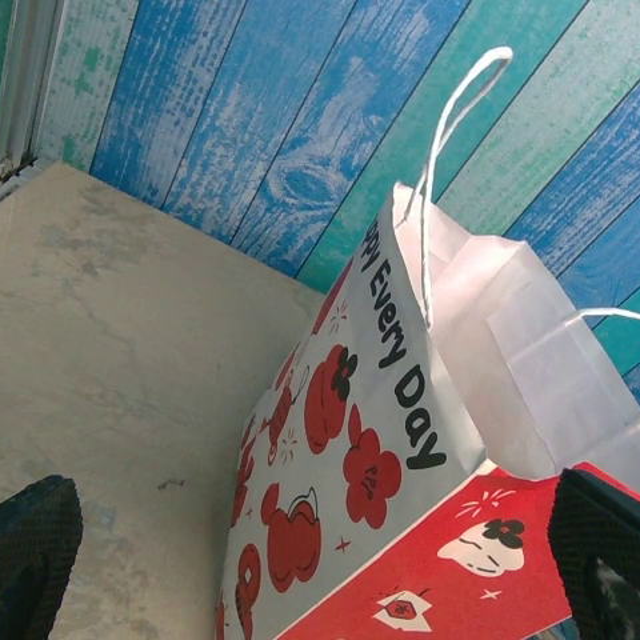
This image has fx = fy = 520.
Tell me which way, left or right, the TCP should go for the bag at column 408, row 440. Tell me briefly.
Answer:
Right, as far as I can tell.
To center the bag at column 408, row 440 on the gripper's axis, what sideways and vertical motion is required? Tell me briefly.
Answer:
Move 3.6cm to the right and 5.9cm down.
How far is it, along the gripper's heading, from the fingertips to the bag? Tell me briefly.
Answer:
Approximately 8.7cm.
